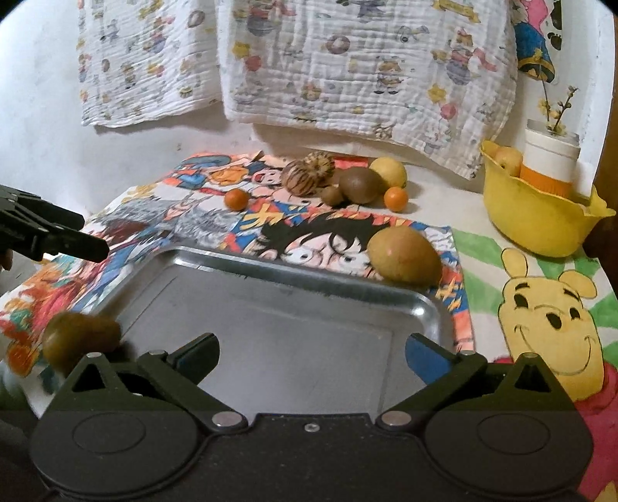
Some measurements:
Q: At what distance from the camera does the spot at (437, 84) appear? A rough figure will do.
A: Roughly 33 cm from the viewpoint.
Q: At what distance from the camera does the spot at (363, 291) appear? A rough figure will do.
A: Roughly 25 cm from the viewpoint.
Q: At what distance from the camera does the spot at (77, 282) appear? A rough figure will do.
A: Roughly 27 cm from the viewpoint.
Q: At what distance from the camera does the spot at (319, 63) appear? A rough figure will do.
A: Roughly 36 cm from the viewpoint.
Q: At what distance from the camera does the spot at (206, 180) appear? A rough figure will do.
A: Roughly 46 cm from the viewpoint.
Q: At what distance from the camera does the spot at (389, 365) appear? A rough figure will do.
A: Roughly 20 cm from the viewpoint.
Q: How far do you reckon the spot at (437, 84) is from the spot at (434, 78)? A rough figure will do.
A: That's roughly 1 cm.
